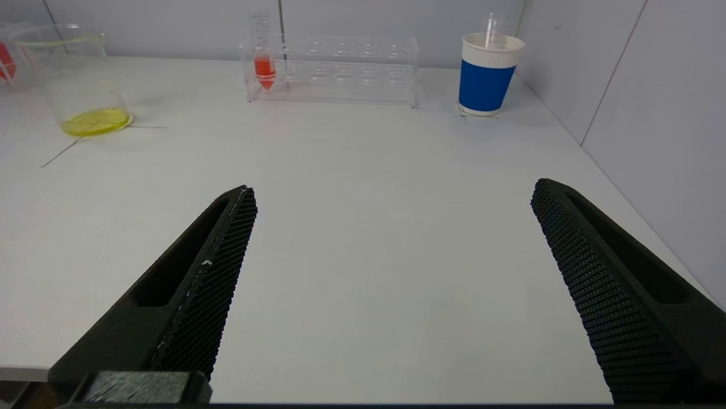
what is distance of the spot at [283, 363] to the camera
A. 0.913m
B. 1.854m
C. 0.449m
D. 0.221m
D
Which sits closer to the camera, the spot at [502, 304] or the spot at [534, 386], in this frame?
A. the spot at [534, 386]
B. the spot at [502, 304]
A
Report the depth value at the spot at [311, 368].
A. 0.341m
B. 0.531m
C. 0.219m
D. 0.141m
C
